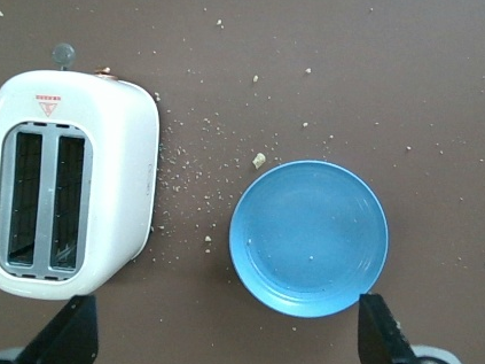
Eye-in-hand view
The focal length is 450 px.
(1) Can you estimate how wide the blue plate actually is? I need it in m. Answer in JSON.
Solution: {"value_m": 0.195}
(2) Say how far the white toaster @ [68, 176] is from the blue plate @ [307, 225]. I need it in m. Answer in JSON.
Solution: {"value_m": 0.294}
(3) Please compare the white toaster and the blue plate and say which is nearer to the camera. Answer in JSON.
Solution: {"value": "white toaster"}
